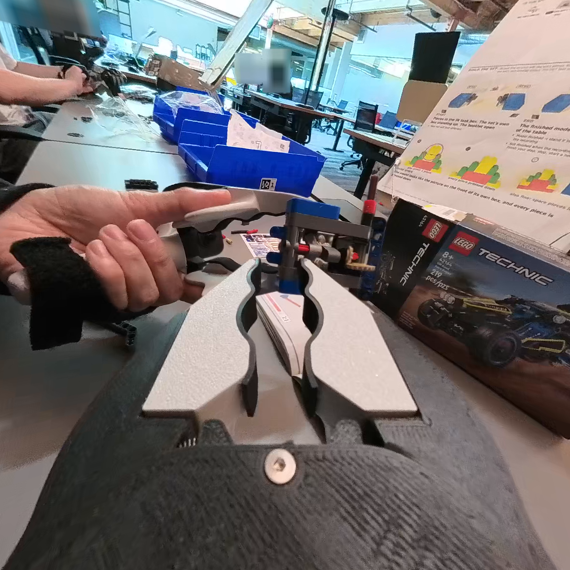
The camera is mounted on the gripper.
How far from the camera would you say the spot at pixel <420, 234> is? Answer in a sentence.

The spot at pixel <420, 234> lies at roughly 0.297 m from the camera.

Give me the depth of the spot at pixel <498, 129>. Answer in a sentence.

The depth at the spot at pixel <498, 129> is 0.378 m.

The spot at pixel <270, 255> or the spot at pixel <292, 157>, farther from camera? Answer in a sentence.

Comparing the spot at pixel <292, 157> and the spot at pixel <270, 255>, the more distant object is the spot at pixel <292, 157>.

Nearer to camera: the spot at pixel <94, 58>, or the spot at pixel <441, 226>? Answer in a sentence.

From the camera's viewpoint, the closer of the spot at pixel <94, 58> and the spot at pixel <441, 226> is the spot at pixel <441, 226>.

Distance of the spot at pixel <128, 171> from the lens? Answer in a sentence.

Looking through the camera, the spot at pixel <128, 171> is about 0.548 m away.

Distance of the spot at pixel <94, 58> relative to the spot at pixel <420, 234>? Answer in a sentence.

Between the spot at pixel <420, 234> and the spot at pixel <94, 58>, the distance is 2.118 m.

